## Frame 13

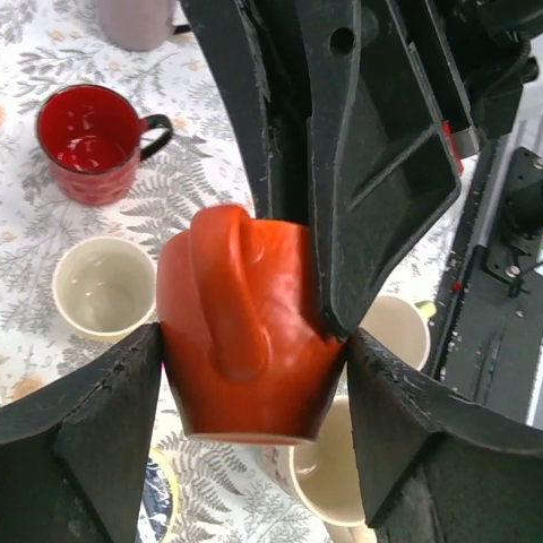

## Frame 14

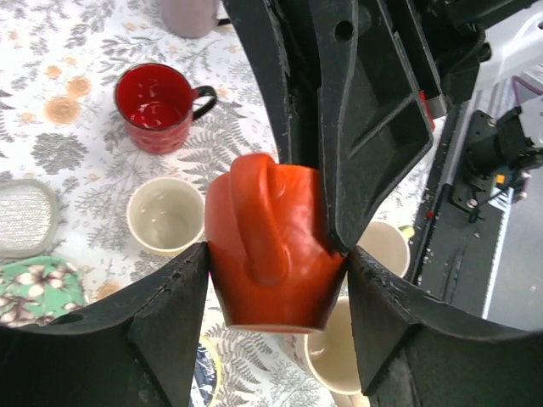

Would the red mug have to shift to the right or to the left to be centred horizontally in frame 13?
right

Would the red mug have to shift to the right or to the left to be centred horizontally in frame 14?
right

